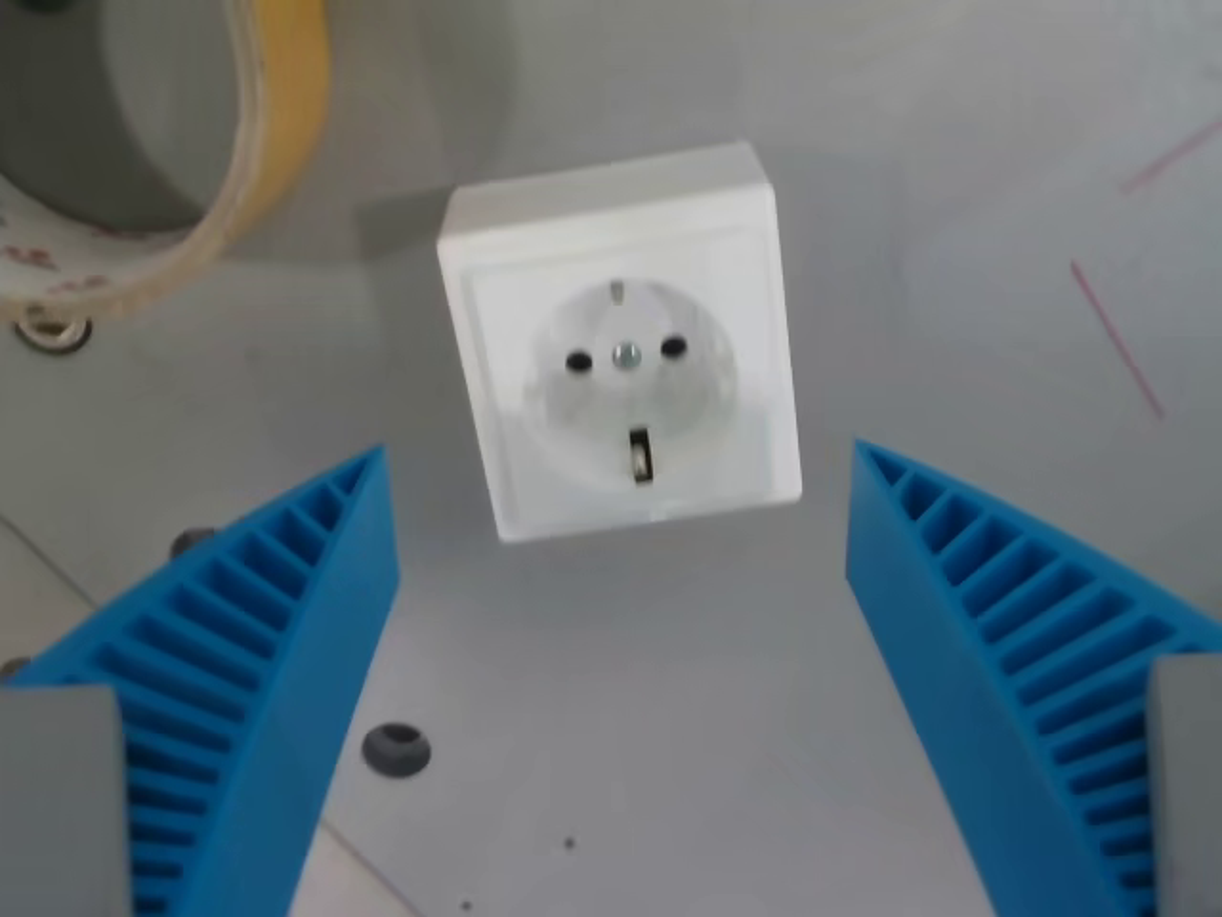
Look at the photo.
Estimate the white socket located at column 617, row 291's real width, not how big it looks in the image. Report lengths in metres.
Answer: 0.059 m
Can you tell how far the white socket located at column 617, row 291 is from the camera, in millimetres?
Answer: 207 mm
